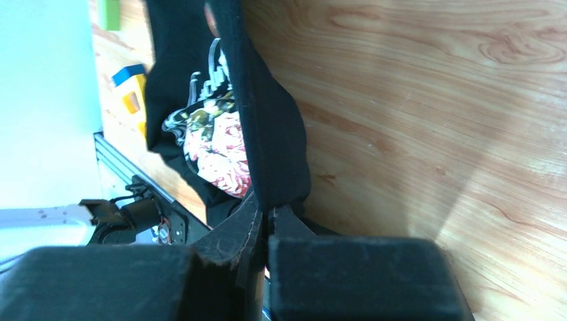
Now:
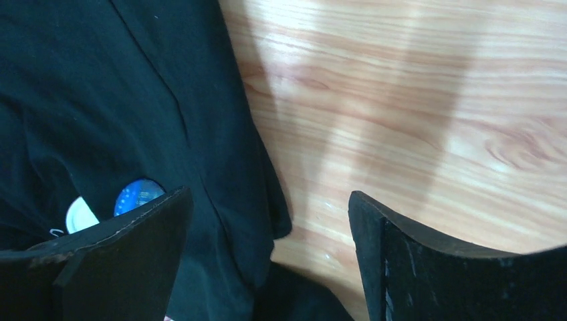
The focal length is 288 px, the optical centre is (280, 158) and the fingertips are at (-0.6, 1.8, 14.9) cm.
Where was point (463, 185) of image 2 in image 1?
[463, 79]
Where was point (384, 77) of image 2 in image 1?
[413, 7]
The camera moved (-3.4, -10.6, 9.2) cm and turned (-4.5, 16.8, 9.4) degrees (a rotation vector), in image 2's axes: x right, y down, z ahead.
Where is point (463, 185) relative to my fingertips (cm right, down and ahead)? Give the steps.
In image 1: (463, 79)
Lens distortion: small
Without the rotation = (463, 79) rotated by (4.5, -16.8, -9.4) degrees = (349, 45)
Shift in y = 45 - 185 = -140 px
Pixels from centre = 45 - 158 = -113 px
Depth = (focal length · move down - pixels from centre · move ahead) / shift = (288 · (-10.6) - (-113) · 9.2) / (-140) = (-3052.8 - (-1039.6)) / (-140) = -2013.2 / (-140) = 14.4 cm
Right of the camera = (x - centre x) · depth / focal length = (463 - 280) · 14.4 / 288 = 9.2 cm
Down from the camera = (y - centre y) · depth / focal length = (185 - 158) · 14.4 / 288 = 1.4 cm
Offset = (right, down, depth) - fingertips = (9.2, 1.4, 14.4) - (-0.6, 1.8, 14.9) = (9.8, -0.4, -0.5) cm
Between the fingers? no
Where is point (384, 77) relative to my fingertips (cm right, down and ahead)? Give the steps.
In image 1: (413, 7)
Lens distortion: small
Without the rotation = (413, 7) rotated by (4.5, -16.8, -9.4) degrees = (298, -23)
Shift in y = -23 - 77 = -100 px
Pixels from centre = -23 - 158 = -181 px
Depth = (focal length · move down - pixels from centre · move ahead) / shift = (288 · (-10.6) - (-181) · 9.2) / (-100) = (-3052.8 - (-1665.2)) / (-100) = -1387.6 / (-100) = 13.9 cm
Right of the camera = (x - centre x) · depth / focal length = (384 - 280) · 13.9 / 288 = 5.0 cm
Down from the camera = (y - centre y) · depth / focal length = (77 - 158) · 13.9 / 288 = -3.9 cm
Offset = (right, down, depth) - fingertips = (5.0, -3.9, 13.9) - (-0.6, 1.8, 14.9) = (5.6, -5.7, -1.0) cm
Between the fingers? no
